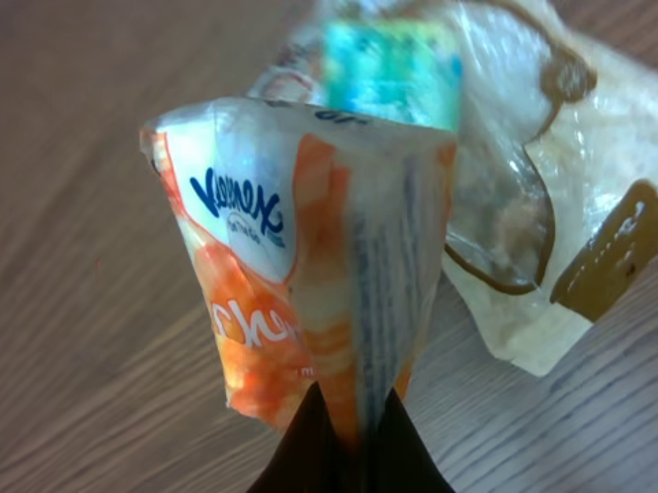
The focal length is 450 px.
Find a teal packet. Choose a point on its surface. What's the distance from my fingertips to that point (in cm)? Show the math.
Where the fingertips would meet: pixel (358, 407), depth ≈ 9.5 cm
Teal packet: pixel (392, 59), depth ≈ 15.8 cm
Ahead = object depth - fingertip depth = 15.8 - 9.5 = 6.3 cm
Right of the fingertips ≈ 1.2 cm
Down from the fingertips ≈ -10.1 cm
Straight-line distance = √(ahead² + right² + down²) = √(6.3² + 1.2² + (-10.1)²) = 12.0 cm
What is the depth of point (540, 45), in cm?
19.2
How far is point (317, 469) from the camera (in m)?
0.064
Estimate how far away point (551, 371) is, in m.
0.259
